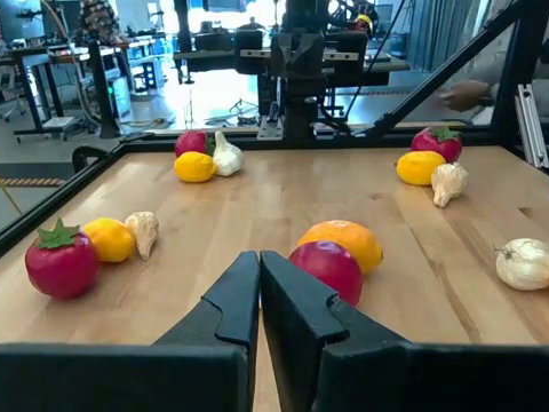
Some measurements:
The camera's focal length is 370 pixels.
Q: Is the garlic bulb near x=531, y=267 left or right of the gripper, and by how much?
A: 253 millimetres to the right
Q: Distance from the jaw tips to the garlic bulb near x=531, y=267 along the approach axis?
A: 185 millimetres
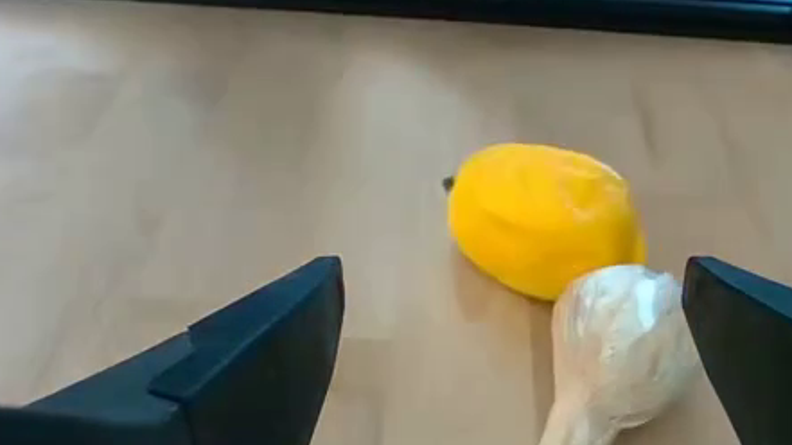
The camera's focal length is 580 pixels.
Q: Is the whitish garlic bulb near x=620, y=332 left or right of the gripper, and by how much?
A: 32 millimetres to the right
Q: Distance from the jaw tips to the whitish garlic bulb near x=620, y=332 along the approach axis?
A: 39 millimetres
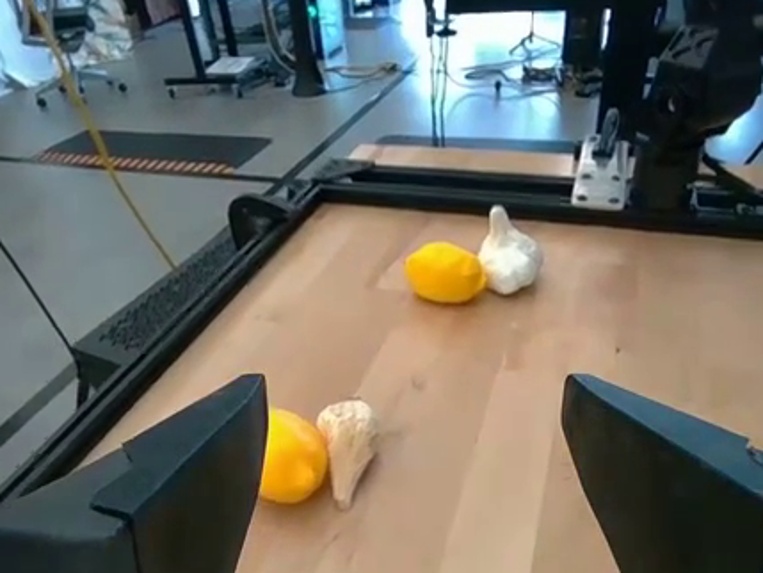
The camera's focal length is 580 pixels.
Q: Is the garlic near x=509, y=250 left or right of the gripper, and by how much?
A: 110 millimetres to the right
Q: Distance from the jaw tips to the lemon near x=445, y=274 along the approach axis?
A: 365 millimetres
